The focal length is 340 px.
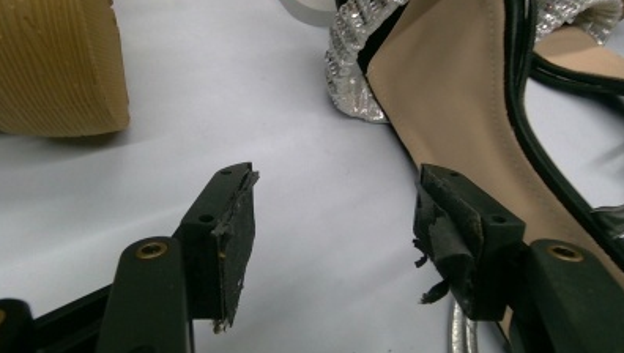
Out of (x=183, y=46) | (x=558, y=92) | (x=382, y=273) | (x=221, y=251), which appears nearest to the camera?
(x=221, y=251)

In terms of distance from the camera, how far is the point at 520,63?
0.447 feet

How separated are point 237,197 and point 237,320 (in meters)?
0.06

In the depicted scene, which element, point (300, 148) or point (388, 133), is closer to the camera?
point (300, 148)

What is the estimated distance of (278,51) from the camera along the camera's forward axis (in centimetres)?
21.0

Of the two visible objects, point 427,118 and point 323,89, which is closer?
point 427,118

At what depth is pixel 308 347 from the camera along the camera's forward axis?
12.5 cm

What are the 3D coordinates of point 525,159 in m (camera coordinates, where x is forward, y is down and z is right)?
(0.125, -0.006, 0.078)

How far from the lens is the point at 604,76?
24.4 cm

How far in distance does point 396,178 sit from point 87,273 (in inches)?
5.51

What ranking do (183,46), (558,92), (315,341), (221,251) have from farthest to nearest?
(558,92) > (183,46) > (315,341) > (221,251)

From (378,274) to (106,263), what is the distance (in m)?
0.11

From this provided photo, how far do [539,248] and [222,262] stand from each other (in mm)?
65

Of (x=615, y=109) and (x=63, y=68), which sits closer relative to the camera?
(x=63, y=68)

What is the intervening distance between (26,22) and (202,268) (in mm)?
82

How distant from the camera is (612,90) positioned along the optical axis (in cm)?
24.4

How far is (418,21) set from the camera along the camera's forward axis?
0.16 meters

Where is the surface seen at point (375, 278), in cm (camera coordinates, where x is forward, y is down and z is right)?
(14.5, 4.3, 2.7)

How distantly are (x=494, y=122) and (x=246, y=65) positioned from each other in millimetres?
133

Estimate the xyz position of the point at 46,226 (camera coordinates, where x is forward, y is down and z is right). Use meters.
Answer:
(0.126, 0.019, -0.100)

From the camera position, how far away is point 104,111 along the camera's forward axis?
117mm

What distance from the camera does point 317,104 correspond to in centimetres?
19.3

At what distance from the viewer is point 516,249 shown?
7.3cm
